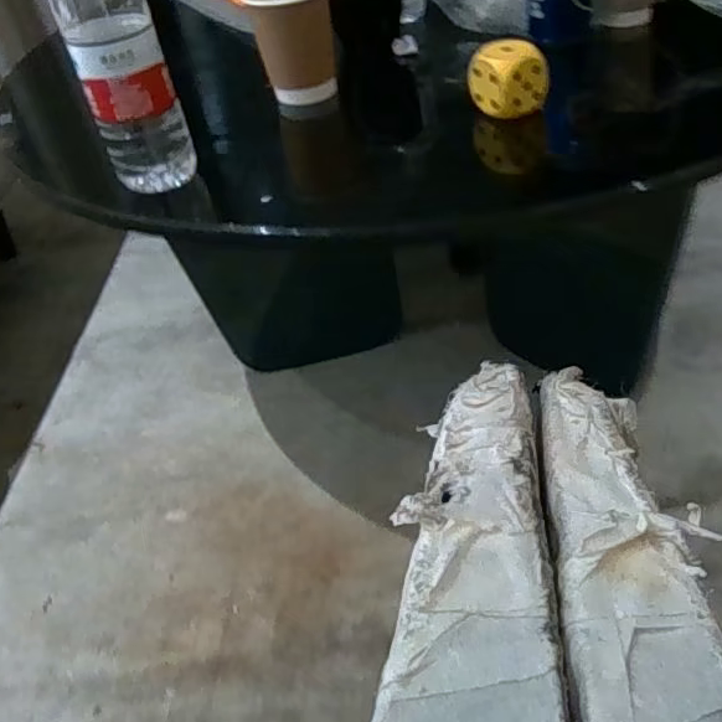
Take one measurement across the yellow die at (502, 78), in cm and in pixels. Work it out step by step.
Actual span ≈ 6.8 cm
Endpoints: (468, 78), (547, 78)
Span in the image = 547 - 468 = 79 px
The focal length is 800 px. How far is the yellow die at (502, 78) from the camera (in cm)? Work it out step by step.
Depth = focal length · actual span / span in the image = 800 · 6.8 / 79 = 68.9 cm
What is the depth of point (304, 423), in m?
1.069
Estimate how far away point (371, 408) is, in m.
1.076
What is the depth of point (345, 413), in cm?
107.3
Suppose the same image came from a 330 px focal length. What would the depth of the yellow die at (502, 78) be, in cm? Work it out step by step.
Depth = focal length · actual span / span in the image = 330 · 6.8 / 79 = 28.4 cm
